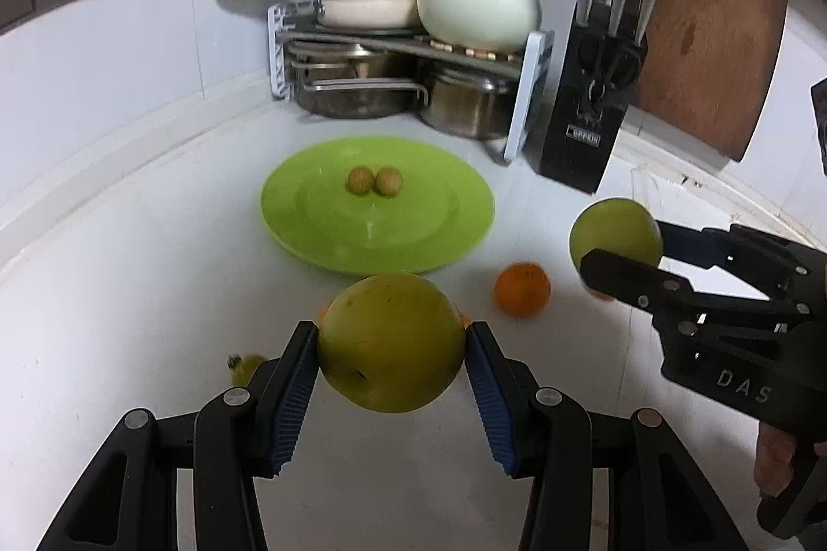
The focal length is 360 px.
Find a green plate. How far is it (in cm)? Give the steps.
Position in the image: (442, 212)
Edges: (261, 205), (494, 205)
Apparent size = 494 − 261 = 233 px
Real size ≈ 21.4 cm
Depth = focal length × real size ÷ apparent size = 360 × 21.4 ÷ 233 = 33.1 cm
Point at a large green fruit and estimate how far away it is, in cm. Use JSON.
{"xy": [390, 337], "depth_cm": 9.8}
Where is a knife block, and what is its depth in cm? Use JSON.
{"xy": [587, 117], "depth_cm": 34.9}
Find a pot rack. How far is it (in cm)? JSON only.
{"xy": [287, 21], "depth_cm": 46.5}
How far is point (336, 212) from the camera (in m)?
0.325
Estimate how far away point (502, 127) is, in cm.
46.4
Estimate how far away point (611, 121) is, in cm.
33.7
